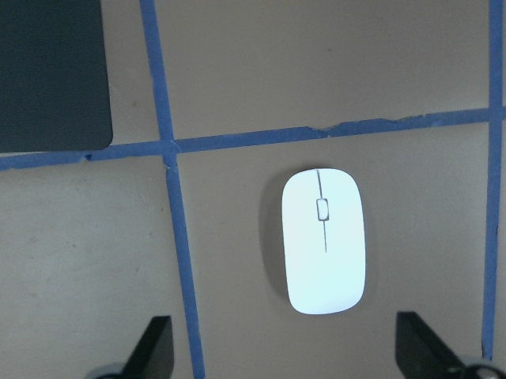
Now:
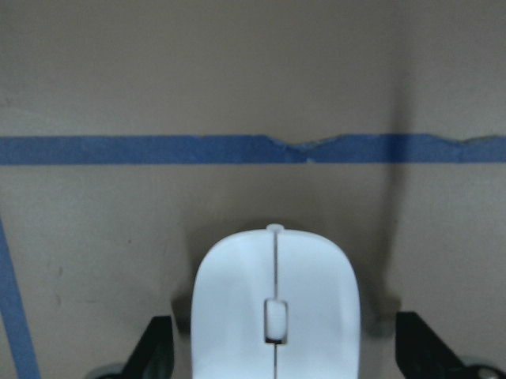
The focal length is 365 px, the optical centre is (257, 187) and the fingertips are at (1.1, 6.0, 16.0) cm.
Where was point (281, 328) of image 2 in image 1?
[325, 212]
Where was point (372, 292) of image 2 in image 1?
[364, 198]
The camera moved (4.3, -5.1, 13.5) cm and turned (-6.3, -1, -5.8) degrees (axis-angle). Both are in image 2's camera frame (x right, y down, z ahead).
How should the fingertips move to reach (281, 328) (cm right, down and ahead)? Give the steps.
Same point in image 1: (325, 212)
Lens distortion: small
Without the rotation = (325, 212) rotated by (6.3, 1, 5.8) degrees = (331, 179)
Shift in y = 179 − 328 = -149 px
Pixels from centre = 179 − 187 = -8 px
Depth = (focal length × move down − pixels from centre × move ahead) / shift = (365 × (-5.1) − (-8) × 13.5) / (-149) = (-1861.5 − (-108)) / (-149) = -1753.5 / (-149) = 11.8 cm
Right of the camera = (x − centre x) × depth / focal length = (281 − 257) × 11.8 / 365 = 0.8 cm
Down from the camera = (y − centre y) × depth / focal length = (328 − 187) × 11.8 / 365 = 4.6 cm
From the fingertips = (right, down, depth) − fingertips = (0.8, 4.6, 11.8) − (1.1, 6.0, 16.0) = (-0.3, -1.4, -4.2) cm
Between the fingers? no
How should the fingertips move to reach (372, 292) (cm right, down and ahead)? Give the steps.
Same point in image 1: (364, 198)
Lens distortion: small
Without the rotation = (364, 198) rotated by (6.3, 1, 5.8) degrees = (371, 169)
Shift in y = 169 − 292 = -123 px
Pixels from centre = 169 − 187 = -18 px
Depth = (focal length × move down − pixels from centre × move ahead) / shift = (365 × (-5.1) − (-18) × 13.5) / (-123) = (-1861.5 − (-243)) / (-123) = -1618.5 / (-123) = 13.2 cm
Right of the camera = (x − centre x) × depth / focal length = (372 − 257) × 13.2 / 365 = 4.2 cm
Down from the camera = (y − centre y) × depth / focal length = (292 − 187) × 13.2 / 365 = 3.8 cm
From the fingertips = (right, down, depth) − fingertips = (4.2, 3.8, 13.2) − (1.1, 6.0, 16.0) = (3.1, -2.2, -2.8) cm
Between the fingers? no
